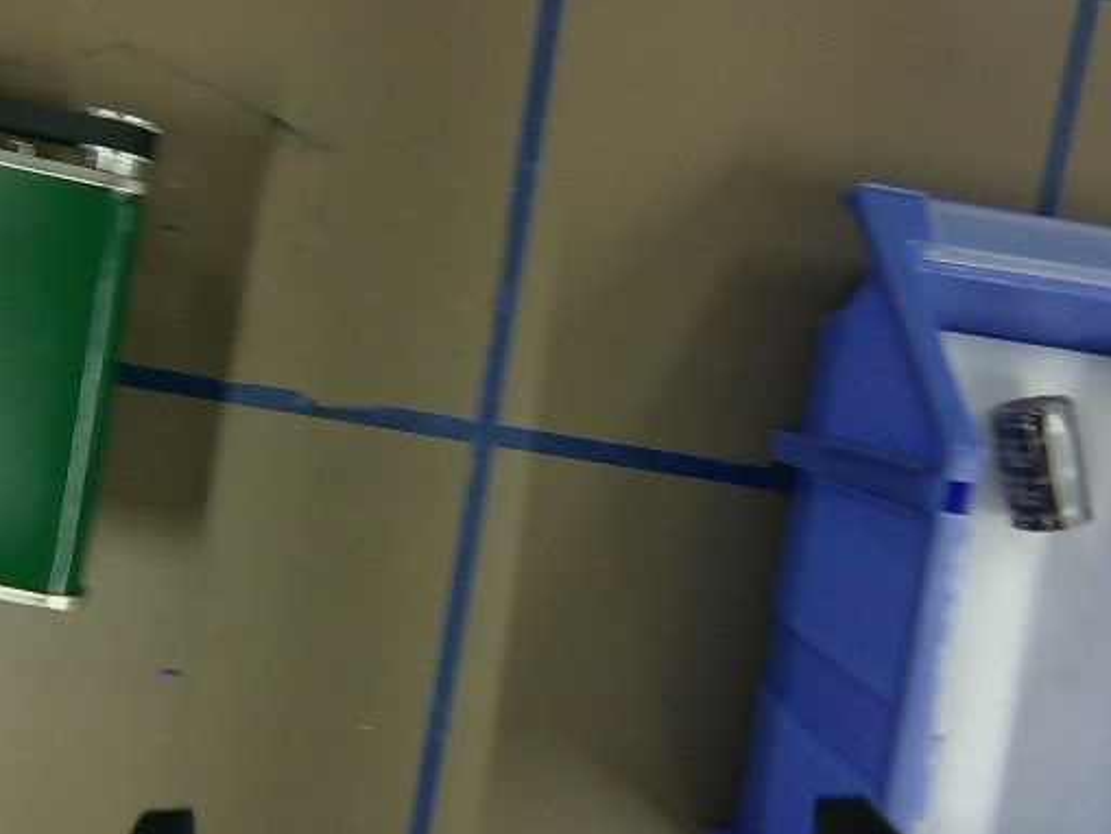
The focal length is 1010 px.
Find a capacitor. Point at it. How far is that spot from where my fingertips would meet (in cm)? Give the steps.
Where the fingertips would meet: pixel (498, 822), depth ≈ 16.0 cm
Capacitor: pixel (1042, 461), depth ≈ 45.0 cm
Ahead = object depth - fingertip depth = 45.0 - 16.0 = 29.0 cm
Right of the fingertips ≈ 26.3 cm
Down from the fingertips ≈ -5.2 cm
Straight-line distance = sqrt(ahead^2 + right^2 + down^2) = sqrt(29.0^2 + 26.3^2 + (-5.2)^2) = 39.5 cm
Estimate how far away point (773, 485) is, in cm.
46.3
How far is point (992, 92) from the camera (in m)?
0.45
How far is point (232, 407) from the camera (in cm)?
44.2
